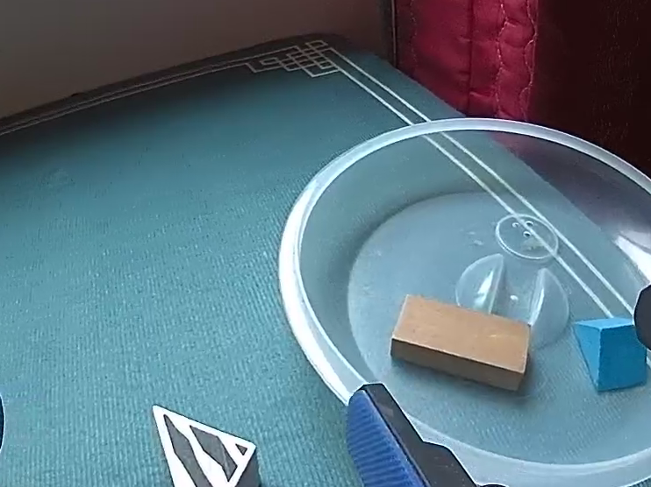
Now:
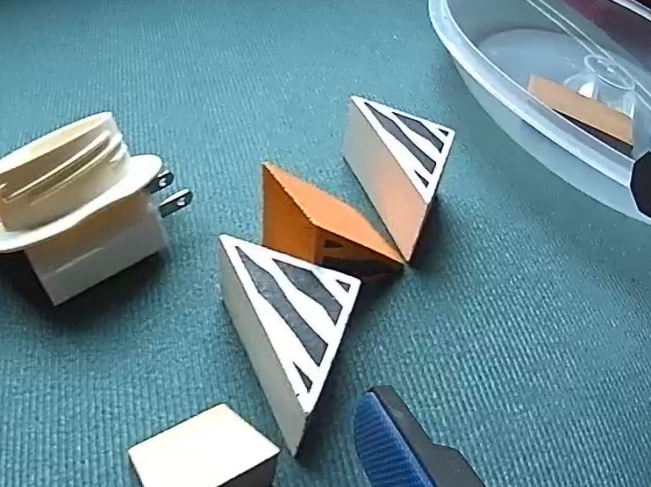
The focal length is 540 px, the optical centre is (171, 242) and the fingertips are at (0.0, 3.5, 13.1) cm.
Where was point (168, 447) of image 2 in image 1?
out of view
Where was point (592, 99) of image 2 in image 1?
[485, 305]
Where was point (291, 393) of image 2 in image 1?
out of view
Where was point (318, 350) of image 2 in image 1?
out of view
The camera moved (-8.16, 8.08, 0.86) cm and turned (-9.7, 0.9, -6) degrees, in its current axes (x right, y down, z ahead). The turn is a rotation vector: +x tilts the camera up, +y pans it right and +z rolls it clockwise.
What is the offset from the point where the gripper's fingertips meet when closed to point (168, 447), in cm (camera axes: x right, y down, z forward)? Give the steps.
In image 1: out of view, so can't triangulate
Depth ≈ 13.2 cm
Right of the camera ≈ -0.1 cm
Down from the camera ≈ 5.3 cm
Offset = (right, down, depth) − fingertips = (-0.1, 5.3, 13.2) − (0.0, 3.5, 13.1) = (-0.1, 1.8, 0.1) cm
Between the fingers? maybe
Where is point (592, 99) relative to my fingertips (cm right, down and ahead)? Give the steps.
In image 1: (485, 305)
Lens distortion: too large to triangulate
Depth ≈ 20.1 cm
Right of the camera ≈ 21.0 cm
Down from the camera ≈ -7.1 cm
Offset = (right, down, depth) − fingertips = (21.0, -7.1, 20.1) − (0.0, 3.5, 13.1) = (21.0, -10.6, 7.0) cm
Between the fingers? no
